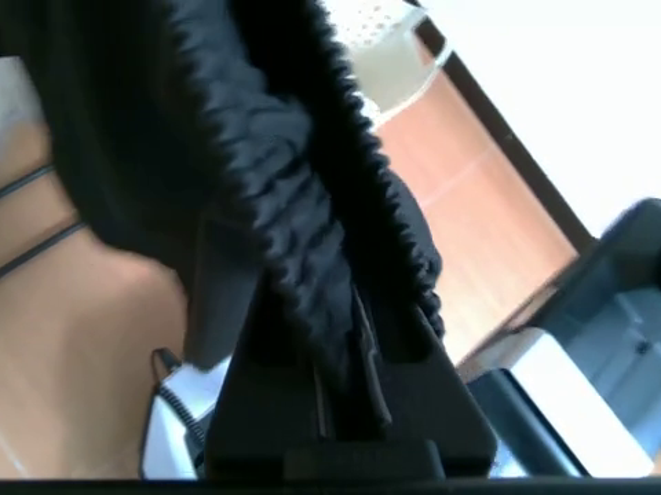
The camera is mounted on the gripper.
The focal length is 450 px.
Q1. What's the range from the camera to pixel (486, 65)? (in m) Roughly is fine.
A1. 1.49 m.

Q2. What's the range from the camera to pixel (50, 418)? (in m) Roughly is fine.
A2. 0.97 m.

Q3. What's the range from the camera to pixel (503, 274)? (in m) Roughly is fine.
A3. 1.56 m.

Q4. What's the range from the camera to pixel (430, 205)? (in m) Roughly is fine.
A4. 1.50 m.

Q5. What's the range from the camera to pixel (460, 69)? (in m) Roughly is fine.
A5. 1.56 m.

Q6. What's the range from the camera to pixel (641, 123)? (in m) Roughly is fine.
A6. 1.29 m.

